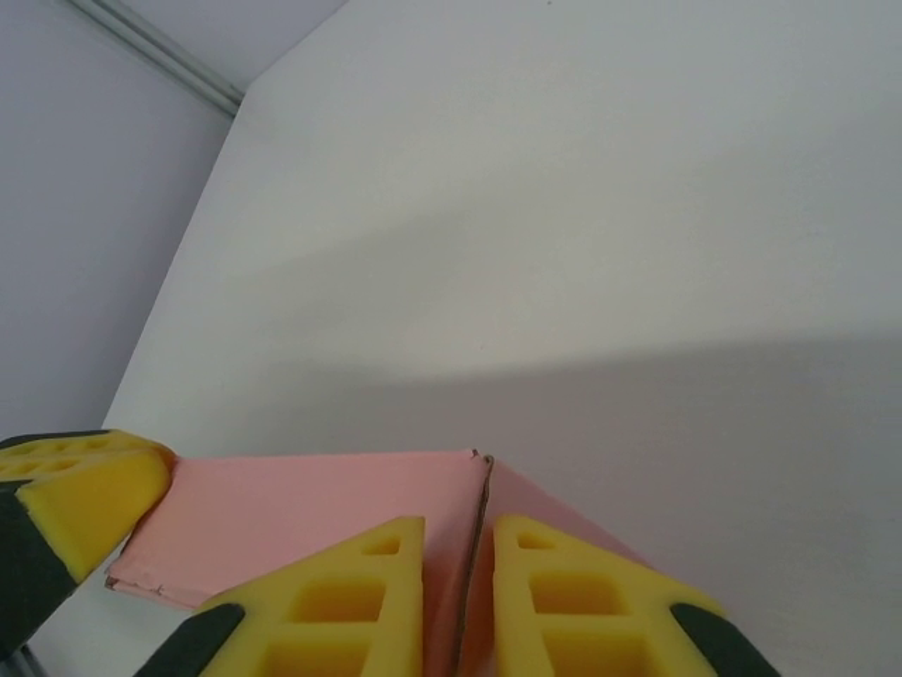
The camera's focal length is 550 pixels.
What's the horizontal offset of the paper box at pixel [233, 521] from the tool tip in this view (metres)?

left 0.059

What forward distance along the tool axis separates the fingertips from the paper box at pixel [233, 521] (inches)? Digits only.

1.6

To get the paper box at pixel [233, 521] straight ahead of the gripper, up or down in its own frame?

down

